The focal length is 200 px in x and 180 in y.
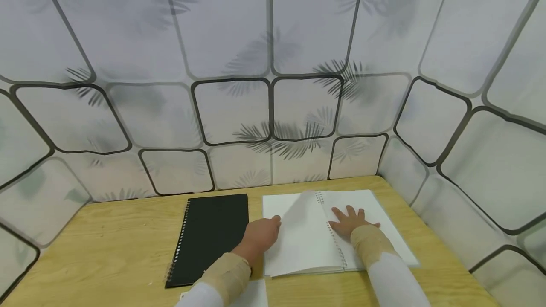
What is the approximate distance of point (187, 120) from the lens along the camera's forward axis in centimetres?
52.3

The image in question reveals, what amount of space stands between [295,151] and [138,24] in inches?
19.33

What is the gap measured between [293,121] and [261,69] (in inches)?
6.88

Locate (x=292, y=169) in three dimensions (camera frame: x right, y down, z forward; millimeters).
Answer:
(66, 60, 675)

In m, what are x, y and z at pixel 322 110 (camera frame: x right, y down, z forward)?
(0.139, -0.132, 0.571)

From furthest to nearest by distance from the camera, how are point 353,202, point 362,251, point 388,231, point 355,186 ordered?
point 355,186 → point 353,202 → point 388,231 → point 362,251

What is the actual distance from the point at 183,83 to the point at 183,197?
0.391 metres

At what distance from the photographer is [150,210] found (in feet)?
2.001

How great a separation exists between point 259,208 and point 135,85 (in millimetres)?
473

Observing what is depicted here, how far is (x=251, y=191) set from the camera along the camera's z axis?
2.216 ft

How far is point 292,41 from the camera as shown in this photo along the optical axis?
465 millimetres

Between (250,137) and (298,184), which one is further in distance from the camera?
(298,184)

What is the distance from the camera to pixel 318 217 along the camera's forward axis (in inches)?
22.84

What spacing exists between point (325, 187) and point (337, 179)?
3.10 inches

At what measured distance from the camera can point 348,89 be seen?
54.9 cm

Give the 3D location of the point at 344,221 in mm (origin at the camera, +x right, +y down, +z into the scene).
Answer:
(195, 206, 554)

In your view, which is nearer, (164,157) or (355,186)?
(164,157)

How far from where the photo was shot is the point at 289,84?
52.1 centimetres

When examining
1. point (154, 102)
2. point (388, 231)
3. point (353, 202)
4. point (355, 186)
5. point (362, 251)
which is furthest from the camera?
point (355, 186)

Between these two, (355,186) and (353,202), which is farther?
(355,186)

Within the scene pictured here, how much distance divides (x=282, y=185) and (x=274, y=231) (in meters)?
0.245

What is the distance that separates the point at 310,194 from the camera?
650mm

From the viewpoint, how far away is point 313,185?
691 mm
